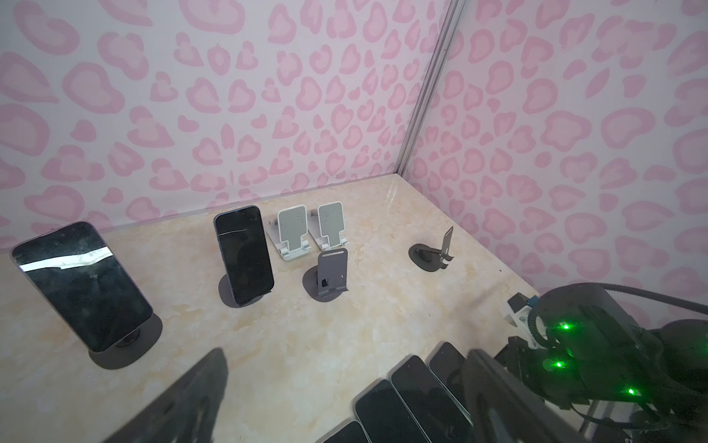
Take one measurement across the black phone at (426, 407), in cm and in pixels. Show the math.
Real size ≈ 6.8 cm
Endpoints: (414, 417), (447, 392)
Size in pixels = √((447 − 414)² + (417 − 392)²) = 41 px
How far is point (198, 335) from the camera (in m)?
0.396
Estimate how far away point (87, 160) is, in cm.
44.8
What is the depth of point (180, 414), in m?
0.067
